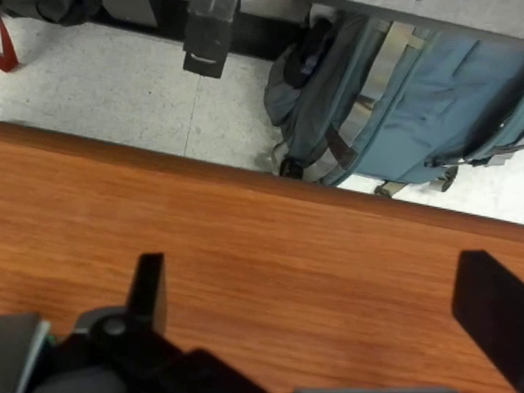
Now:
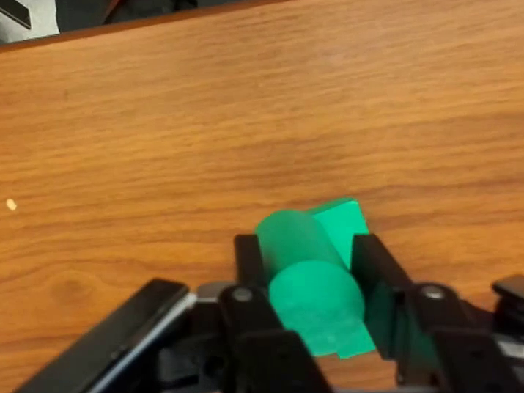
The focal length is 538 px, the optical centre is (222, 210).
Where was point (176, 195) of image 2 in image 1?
out of view
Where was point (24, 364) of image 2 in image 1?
out of view
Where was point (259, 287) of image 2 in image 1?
on the gripper
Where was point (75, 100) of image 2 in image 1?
out of view
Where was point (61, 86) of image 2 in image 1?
out of view
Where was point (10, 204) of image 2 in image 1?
out of view
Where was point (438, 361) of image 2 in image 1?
on the gripper
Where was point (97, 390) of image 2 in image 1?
on the gripper
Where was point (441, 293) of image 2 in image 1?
on the gripper
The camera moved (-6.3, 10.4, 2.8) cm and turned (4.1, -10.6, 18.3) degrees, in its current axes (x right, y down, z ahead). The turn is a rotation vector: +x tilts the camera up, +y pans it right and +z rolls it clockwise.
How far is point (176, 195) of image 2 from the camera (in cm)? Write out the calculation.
Match in image 1: out of view, so can't triangulate
Depth by eye ≈ 25.2 cm
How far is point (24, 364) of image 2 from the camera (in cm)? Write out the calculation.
Match in image 1: out of view, so can't triangulate
Depth by eye ≈ 26.8 cm
